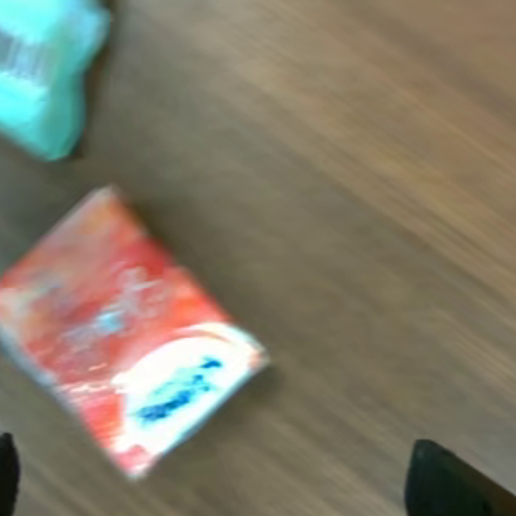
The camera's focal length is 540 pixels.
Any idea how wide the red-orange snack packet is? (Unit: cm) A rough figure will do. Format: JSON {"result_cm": 7}
